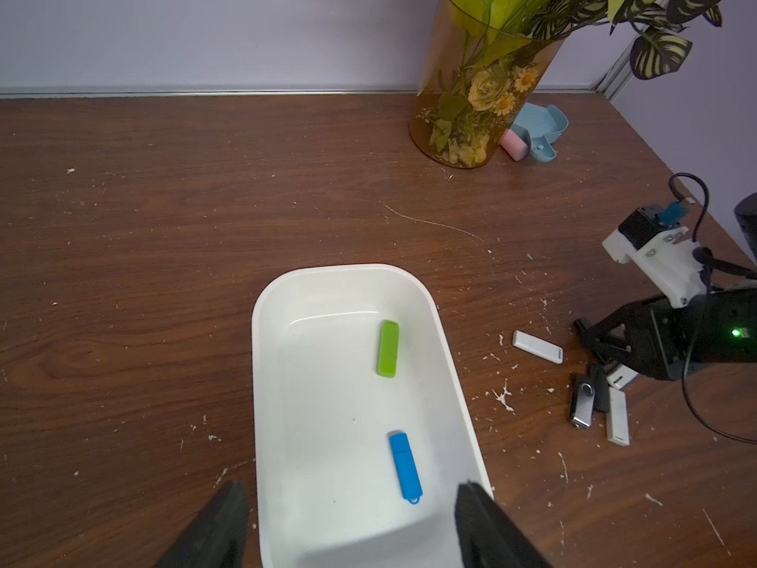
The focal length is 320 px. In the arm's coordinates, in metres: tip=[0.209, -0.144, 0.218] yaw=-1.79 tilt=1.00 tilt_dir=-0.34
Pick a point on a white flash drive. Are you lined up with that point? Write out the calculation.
White flash drive: pixel (531, 344)
Going straight down, the gripper lands at: (312, 492)
Error right in the image ≈ 0.242 m
Error up in the image ≈ 0.137 m
Image right, in the arm's axes = (cos(yaw), sin(yaw)) = (cos(-1.79), sin(-1.79)) = (-0.217, -0.976)
Image up, in the arm's axes = (-sin(yaw), cos(yaw)) = (0.976, -0.217)
Move = error right × image right + error up × image up = 0.242 × (-0.217, -0.976) + 0.137 × (0.976, -0.217) = (0.081, -0.266) m
New position = tip + move = (0.209, -0.144) + (0.081, -0.266) = (0.290, -0.410) m
Distance to move = √(0.081² + (-0.266)²) = 0.278 m
Lined up (within 0.02 m)? 0.278 ≥ 0.02, so no
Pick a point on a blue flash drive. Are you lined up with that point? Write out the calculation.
Blue flash drive: pixel (411, 490)
Going straight down, the gripper lands at: (312, 492)
Error right in the image ≈ 0.086 m
Error up in the image ≈ 0.002 m
Image right, in the arm's axes = (cos(yaw), sin(yaw)) = (cos(-1.79), sin(-1.79)) = (-0.217, -0.976)
Image up, in the arm's axes = (-sin(yaw), cos(yaw)) = (0.976, -0.217)
Move = error right × image right + error up × image up = 0.086 × (-0.217, -0.976) + 0.002 × (0.976, -0.217) = (-0.017, -0.084) m
New position = tip + move = (0.209, -0.144) + (-0.017, -0.084) = (0.192, -0.228) m
Distance to move = √((-0.017)² + (-0.084)²) = 0.086 m
Lined up (within 0.02 m)? 0.086 ≥ 0.02, so no
